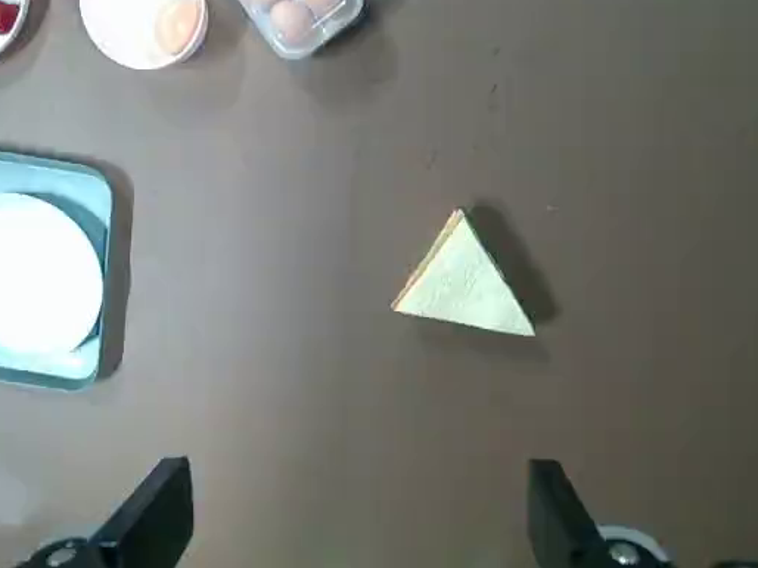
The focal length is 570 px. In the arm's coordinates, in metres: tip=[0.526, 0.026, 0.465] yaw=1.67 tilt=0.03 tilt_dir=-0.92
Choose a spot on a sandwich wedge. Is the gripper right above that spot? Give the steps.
Sandwich wedge: at (465, 279)
Going straight down, the gripper lands at: (401, 260)
Offset right in the picture ≈ 0.064 m
Offset up in the picture ≈ -0.013 m
Picture right, in the arm's axes = (cos(yaw), sin(yaw)) = (cos(1.67), sin(1.67)) = (-0.099, 0.995)
Picture up, in the arm's axes = (-sin(yaw), cos(yaw)) = (-0.995, -0.099)
Move = offset right × picture right + offset up × picture up = 0.064 × (-0.099, 0.995) + (-0.013) × (-0.995, -0.099) = (0.007, 0.065) m
Target = tip + move = (0.526, 0.026) + (0.007, 0.065) = (0.533, 0.091) m
Length of the move = √(0.007² + 0.065²) = 0.065 m
Lined up (within 0.02 m)? 0.065 ≥ 0.02, so no
